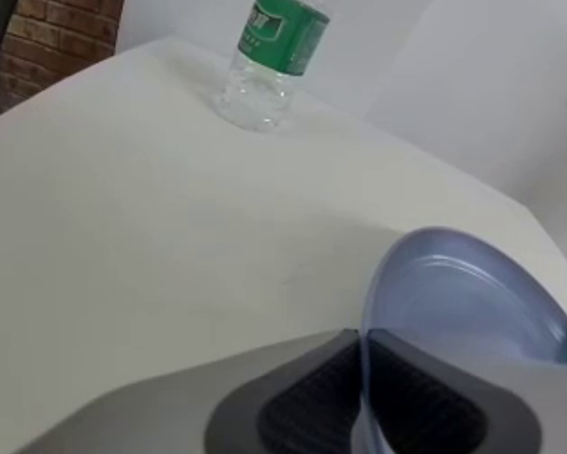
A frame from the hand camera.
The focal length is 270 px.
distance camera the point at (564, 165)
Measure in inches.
about 22.8 in
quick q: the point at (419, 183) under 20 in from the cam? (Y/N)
Y
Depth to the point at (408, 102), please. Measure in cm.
about 53.5 cm
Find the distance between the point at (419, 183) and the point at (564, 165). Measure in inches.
about 30.6 in
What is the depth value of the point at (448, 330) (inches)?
about 5.7 in
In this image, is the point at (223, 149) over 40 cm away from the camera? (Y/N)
N
